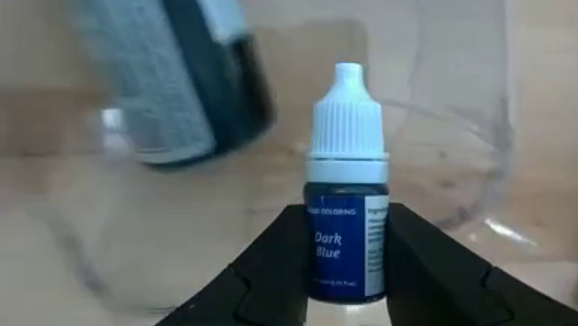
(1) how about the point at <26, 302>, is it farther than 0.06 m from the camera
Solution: yes
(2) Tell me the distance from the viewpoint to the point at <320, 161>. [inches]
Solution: 3.9 in
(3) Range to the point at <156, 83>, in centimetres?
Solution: 10.4 cm
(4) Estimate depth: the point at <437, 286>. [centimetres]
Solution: 7.1 cm
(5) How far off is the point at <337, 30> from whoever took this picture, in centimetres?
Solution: 14.1 cm
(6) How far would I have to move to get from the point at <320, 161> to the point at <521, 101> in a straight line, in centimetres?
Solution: 9.8 cm
